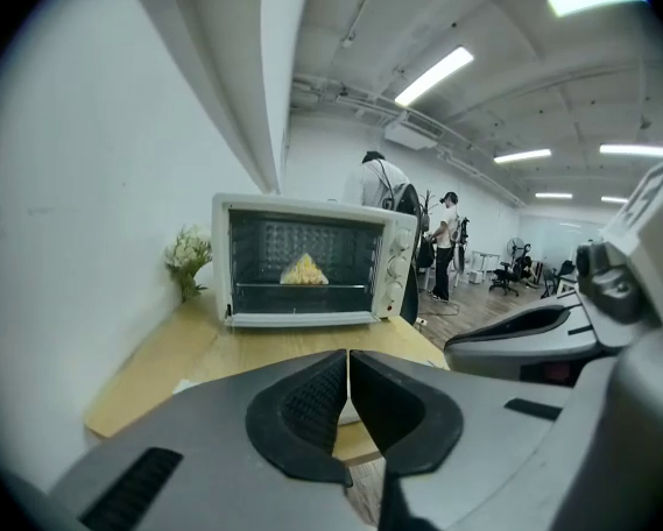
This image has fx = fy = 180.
1. Report the depth value at the spot at pixel (329, 247). [cm]
I'd estimate 59 cm.
2. Report the depth value at the spot at pixel (471, 129). [cm]
I'd estimate 242 cm.
3. Report the depth value at the spot at pixel (388, 137). [cm]
I'd estimate 291 cm.
4. Report the depth value at the spot at pixel (474, 149). [cm]
I'd estimate 270 cm.
5. Report the depth value at the spot at pixel (295, 162). [cm]
I'd estimate 283 cm.
6. Report the depth value at the spot at pixel (224, 210). [cm]
I'd estimate 28 cm.
7. what depth is the spot at pixel (192, 214) at
[cm]
47 cm, roughly.
